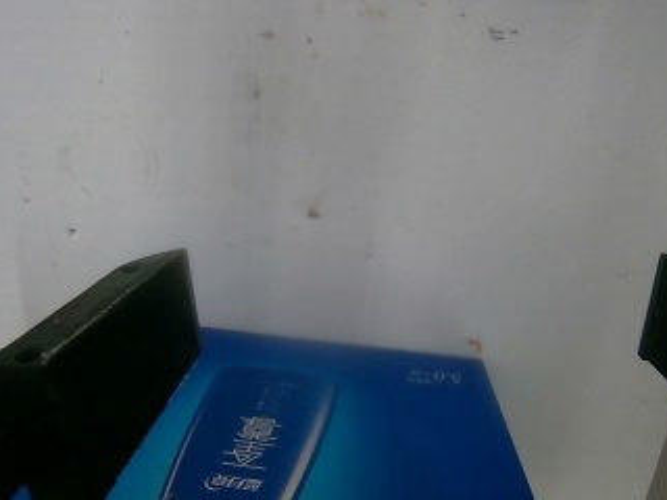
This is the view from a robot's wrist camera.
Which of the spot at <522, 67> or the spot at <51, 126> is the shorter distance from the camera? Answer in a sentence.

The spot at <522, 67> sits closer.

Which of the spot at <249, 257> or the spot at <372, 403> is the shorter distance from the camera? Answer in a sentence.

The spot at <372, 403> sits closer.

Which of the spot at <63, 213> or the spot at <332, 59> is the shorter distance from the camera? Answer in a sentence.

The spot at <332, 59> sits closer.

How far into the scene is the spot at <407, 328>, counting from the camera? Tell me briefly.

About 0.290 m.

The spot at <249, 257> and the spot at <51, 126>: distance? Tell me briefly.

About 0.138 m.

